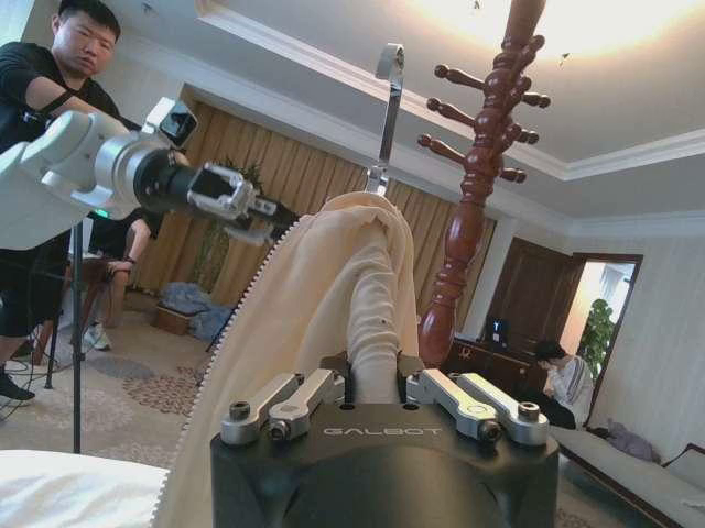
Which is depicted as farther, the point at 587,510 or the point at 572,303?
the point at 572,303

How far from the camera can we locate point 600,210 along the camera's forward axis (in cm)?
425.3

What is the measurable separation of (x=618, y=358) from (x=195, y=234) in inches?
166.18

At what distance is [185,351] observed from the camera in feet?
10.951

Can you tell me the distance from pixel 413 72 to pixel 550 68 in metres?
0.987

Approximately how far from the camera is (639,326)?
3.706 metres

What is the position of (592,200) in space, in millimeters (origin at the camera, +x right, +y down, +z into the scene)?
(2312, -636, 4048)

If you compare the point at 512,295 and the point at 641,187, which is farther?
the point at 512,295

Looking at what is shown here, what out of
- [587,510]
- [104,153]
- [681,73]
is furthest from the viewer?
[587,510]

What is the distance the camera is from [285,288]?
22.2cm

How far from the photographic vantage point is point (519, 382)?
137.30 inches

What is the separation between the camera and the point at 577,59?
2.379 meters

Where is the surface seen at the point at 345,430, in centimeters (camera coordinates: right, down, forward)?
(-0.1, 4.5, 12.0)

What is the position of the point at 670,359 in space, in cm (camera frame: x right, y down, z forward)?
(254.1, 72.0, 336.3)

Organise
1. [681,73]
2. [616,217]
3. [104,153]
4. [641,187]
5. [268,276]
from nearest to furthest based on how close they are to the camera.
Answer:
[268,276], [104,153], [681,73], [641,187], [616,217]

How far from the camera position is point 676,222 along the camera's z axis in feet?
12.132

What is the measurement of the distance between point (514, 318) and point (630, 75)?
2808 millimetres

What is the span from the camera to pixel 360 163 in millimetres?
4916

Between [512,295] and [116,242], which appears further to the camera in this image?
[512,295]

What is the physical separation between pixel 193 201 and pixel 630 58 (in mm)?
2667

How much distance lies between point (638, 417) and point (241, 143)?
459.6 cm

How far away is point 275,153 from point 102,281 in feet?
8.684

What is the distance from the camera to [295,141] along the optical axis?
497.2cm
